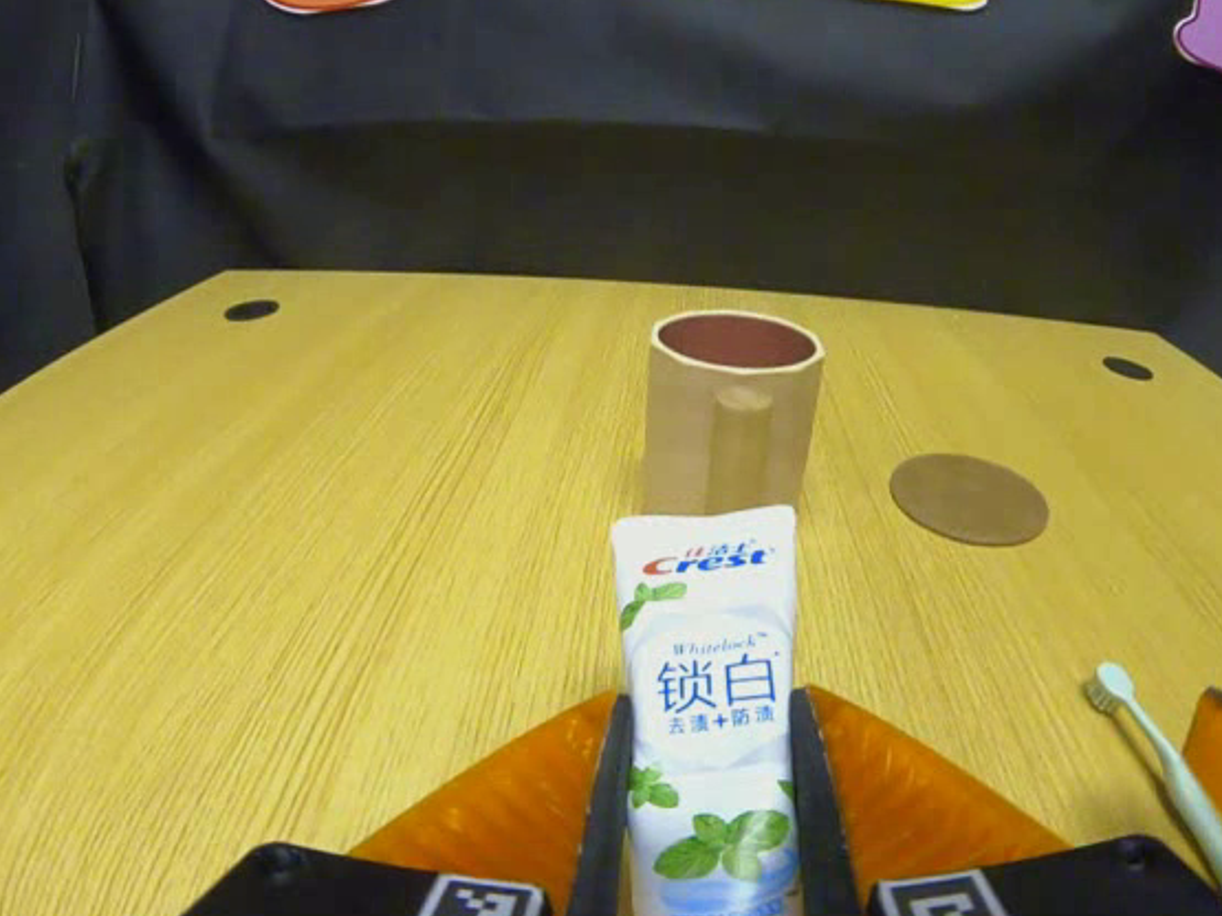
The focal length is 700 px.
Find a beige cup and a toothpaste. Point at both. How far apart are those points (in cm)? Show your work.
Beige cup: at (747, 472), depth ≈ 28.3 cm
Toothpaste: at (707, 586), depth ≈ 13.5 cm
Offset across the image ≈ 2.0 cm
Depth offset = 28.3 − 13.5 = 14.8 cm
Straight-line distance = √(offset across the image² + depth offset²) = √(2.0² + 14.8²) = 14.9 cm
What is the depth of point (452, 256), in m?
0.655
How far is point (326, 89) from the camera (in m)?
0.557
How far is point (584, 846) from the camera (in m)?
0.084
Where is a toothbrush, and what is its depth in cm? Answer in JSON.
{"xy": [1108, 685], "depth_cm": 22.4}
